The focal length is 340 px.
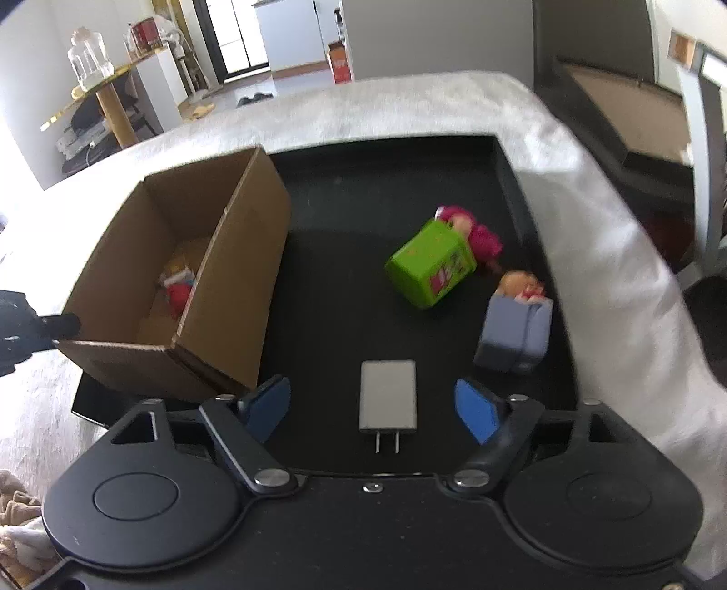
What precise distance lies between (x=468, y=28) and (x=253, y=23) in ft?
7.088

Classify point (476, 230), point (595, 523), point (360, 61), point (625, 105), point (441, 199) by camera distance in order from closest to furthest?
point (595, 523) → point (476, 230) → point (441, 199) → point (625, 105) → point (360, 61)

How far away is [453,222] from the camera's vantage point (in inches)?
10.06

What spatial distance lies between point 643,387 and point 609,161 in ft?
1.183

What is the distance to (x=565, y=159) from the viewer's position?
0.340m

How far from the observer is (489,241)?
9.80 inches

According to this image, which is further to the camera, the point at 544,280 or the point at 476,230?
the point at 476,230

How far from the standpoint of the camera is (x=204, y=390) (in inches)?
7.04

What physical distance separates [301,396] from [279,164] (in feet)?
0.917

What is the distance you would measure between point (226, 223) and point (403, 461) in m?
0.182

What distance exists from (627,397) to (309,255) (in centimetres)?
28.0

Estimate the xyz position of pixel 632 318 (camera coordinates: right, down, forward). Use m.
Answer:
(0.203, 0.016, 0.209)

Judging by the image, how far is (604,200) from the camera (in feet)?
0.944

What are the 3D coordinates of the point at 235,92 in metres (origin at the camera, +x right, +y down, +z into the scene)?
(-1.127, -1.689, 2.239)

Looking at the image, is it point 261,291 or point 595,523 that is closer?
point 595,523

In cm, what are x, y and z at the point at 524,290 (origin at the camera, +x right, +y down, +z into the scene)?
(10.2, -0.5, 21.3)

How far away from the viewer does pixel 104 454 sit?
0.051 m

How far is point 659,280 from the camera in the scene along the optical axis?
0.724ft

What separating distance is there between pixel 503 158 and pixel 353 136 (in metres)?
0.238

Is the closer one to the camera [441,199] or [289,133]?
[441,199]

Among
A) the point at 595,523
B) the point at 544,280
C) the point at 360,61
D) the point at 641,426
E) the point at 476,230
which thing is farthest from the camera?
the point at 360,61

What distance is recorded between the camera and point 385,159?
1.189ft

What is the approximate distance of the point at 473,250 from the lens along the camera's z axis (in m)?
0.251
